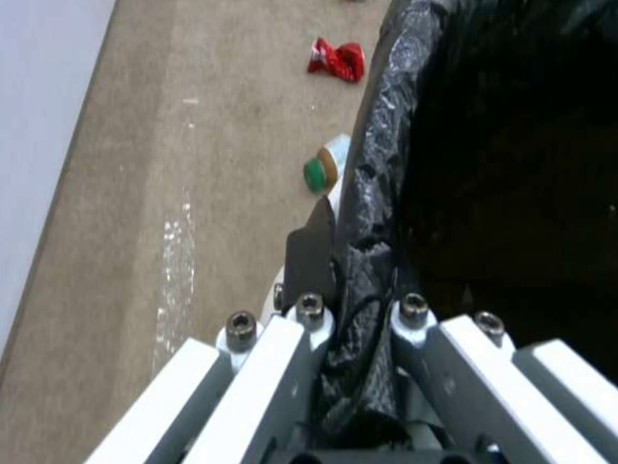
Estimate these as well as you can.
Say which is more distant from the camera: the point at 82,255 or the point at 34,424. The point at 82,255
Is the distance from the camera to the point at 201,283 smaller than the distance from the camera to the point at 360,60? Yes
Tell me the distance from the viewpoint to the point at 22,290. Roughly is fine. 19 inches
Depth reading at the point at 61,144? Roughly is fine. 23 inches
Guess how far the point at 169,232 is from the lens. Roughly is fine. 22 inches
What's the as-the-crow-flies distance from the point at 82,255 to the point at 34,424? Roughly is fine. 7 inches
What distance separates the point at 61,144 from the point at 360,60? Roughly is fine. 22 inches
Can you measure the point at 22,290 to the point at 201,283? Roughly is fine. 10 inches
